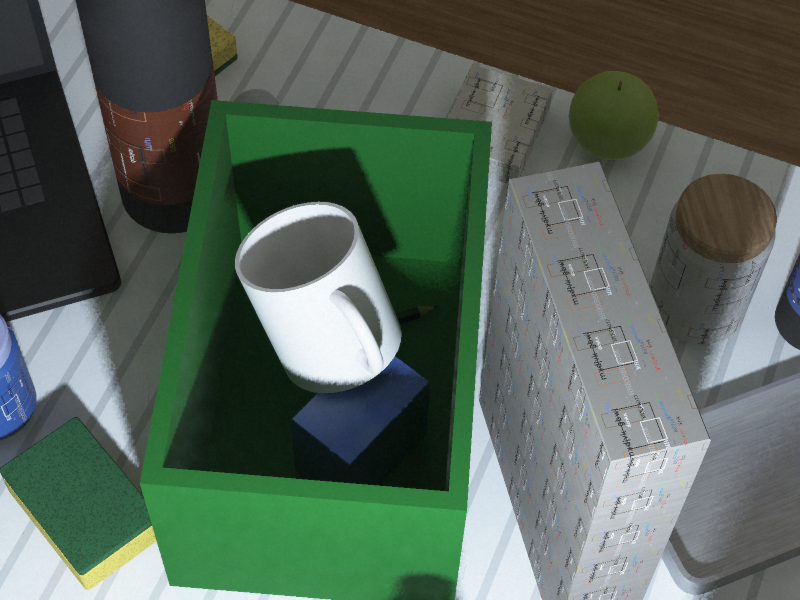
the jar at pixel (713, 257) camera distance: 1.095 m
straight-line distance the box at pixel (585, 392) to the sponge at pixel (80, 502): 0.408 m
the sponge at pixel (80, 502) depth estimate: 1.078 m
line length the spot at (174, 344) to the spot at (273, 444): 0.176 m
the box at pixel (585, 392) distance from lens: 0.849 m
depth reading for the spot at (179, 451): 1.006 m
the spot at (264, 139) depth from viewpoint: 1.111 m
